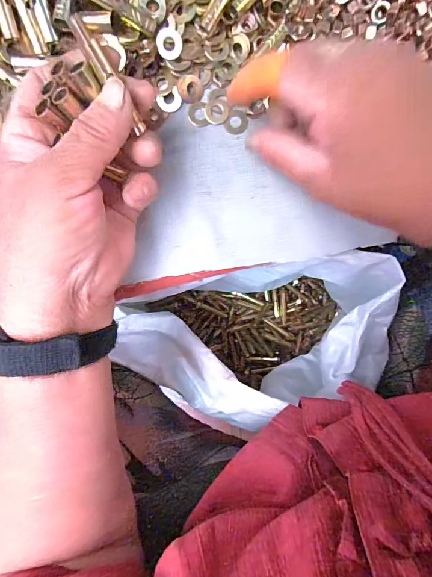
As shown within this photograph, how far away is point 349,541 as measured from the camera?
19.3 centimetres

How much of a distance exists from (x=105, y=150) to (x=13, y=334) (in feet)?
0.34

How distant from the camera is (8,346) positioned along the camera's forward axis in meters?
0.18

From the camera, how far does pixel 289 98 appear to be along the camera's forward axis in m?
0.17

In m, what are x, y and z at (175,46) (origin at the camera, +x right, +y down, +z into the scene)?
(-0.026, -0.156, 0.227)

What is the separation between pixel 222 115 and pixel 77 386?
0.20 m

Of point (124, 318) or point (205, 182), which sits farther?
point (124, 318)

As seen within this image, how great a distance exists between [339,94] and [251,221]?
10.3 cm

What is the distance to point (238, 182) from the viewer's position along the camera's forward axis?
0.818 feet

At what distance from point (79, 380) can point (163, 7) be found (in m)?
0.23

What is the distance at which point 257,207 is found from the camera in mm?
250

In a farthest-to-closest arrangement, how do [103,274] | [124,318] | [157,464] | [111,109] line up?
[124,318], [157,464], [103,274], [111,109]

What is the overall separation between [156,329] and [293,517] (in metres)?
0.28

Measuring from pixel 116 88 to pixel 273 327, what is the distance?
445 millimetres

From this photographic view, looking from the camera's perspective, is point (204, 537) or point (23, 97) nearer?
point (23, 97)

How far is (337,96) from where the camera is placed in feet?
0.53

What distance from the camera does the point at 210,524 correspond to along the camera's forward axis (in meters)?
0.22

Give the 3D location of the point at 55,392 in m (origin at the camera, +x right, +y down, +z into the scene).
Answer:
(-0.090, 0.058, 0.198)

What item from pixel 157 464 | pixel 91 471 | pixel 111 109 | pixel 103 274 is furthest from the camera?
pixel 157 464

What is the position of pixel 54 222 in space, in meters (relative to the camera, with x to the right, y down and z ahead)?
(-0.075, -0.031, 0.164)

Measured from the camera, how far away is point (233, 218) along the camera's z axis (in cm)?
25.2

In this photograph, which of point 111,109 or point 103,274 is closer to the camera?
point 111,109

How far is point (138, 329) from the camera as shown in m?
0.45
